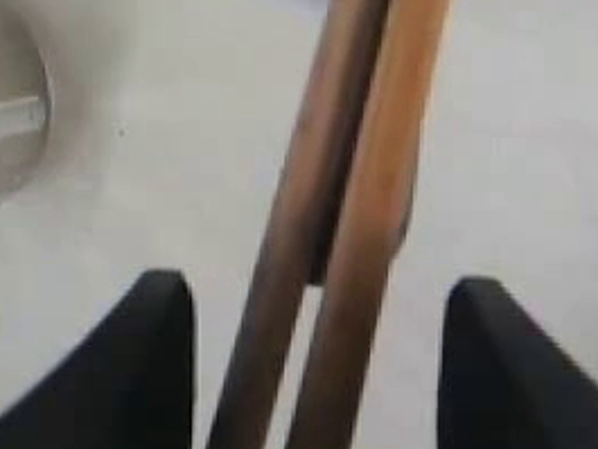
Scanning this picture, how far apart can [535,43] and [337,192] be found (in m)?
0.11

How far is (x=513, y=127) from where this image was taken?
0.789 ft

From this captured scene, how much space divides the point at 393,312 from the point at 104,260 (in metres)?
0.09

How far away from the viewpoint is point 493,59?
0.784ft

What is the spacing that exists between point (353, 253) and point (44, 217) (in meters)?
0.21

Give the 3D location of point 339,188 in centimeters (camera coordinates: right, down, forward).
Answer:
(0.5, -0.4, 13.5)

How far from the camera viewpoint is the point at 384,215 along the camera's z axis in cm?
13.4

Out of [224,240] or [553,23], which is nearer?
[553,23]

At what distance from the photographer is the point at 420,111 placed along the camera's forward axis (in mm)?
139

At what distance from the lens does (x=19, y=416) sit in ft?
0.29

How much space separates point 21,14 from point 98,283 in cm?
8.1

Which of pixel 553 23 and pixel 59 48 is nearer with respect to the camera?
pixel 553 23

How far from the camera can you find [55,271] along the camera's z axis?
33.4 cm

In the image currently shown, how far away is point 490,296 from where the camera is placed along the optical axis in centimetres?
11.3

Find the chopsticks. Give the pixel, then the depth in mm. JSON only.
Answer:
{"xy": [393, 30], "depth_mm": 138}

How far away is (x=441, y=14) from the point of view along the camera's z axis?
0.460 ft

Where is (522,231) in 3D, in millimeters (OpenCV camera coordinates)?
(49, 1, 245)
